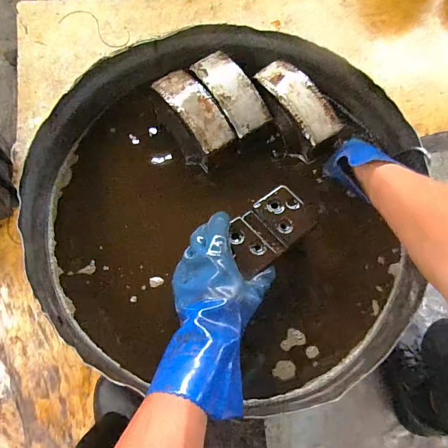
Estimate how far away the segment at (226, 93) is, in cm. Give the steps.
Edges: (206, 57), (258, 128)
Actual span: about 14.1 cm
Span in pixels = sqrt((258 - 206)^2 + (128 - 57)^2) = 88 px
Focal length: about 350 px
Depth = focal length * actual span / span in pixels = 350 * 14.1 / 88 = 56.1 cm
